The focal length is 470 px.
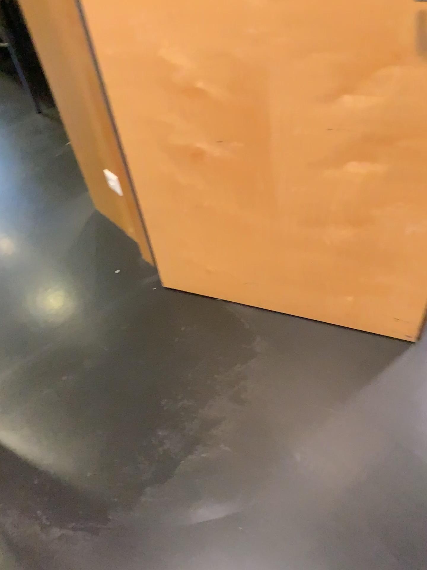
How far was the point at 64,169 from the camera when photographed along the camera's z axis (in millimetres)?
2611

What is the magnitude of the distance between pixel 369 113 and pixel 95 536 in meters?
1.26

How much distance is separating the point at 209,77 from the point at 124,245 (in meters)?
1.06

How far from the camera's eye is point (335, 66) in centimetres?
103

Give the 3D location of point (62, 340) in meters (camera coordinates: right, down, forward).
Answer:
(-0.56, 0.23, 1.75)

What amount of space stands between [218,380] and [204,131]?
779mm

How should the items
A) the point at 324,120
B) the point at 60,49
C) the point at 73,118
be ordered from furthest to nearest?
the point at 73,118 > the point at 60,49 > the point at 324,120

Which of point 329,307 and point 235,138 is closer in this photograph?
point 235,138

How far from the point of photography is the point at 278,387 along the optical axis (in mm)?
1501

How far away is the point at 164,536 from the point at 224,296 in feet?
2.70

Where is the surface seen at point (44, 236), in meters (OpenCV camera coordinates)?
(-0.79, -0.20, 2.21)

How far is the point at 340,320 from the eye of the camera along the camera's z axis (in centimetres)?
162

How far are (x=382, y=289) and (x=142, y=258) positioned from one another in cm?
97

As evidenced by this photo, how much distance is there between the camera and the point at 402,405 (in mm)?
1405

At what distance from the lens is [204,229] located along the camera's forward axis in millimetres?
1551

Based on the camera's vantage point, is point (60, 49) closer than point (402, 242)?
No

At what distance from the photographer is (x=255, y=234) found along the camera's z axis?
1.48 meters

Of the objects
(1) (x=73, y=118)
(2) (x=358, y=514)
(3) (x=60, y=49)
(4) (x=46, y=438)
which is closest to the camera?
(2) (x=358, y=514)

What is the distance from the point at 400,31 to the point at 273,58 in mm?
268

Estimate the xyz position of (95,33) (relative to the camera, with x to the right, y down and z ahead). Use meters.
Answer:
(-0.30, -0.63, 1.21)

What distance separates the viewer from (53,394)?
159 cm

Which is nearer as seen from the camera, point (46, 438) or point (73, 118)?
point (46, 438)

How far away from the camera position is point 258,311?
1726mm
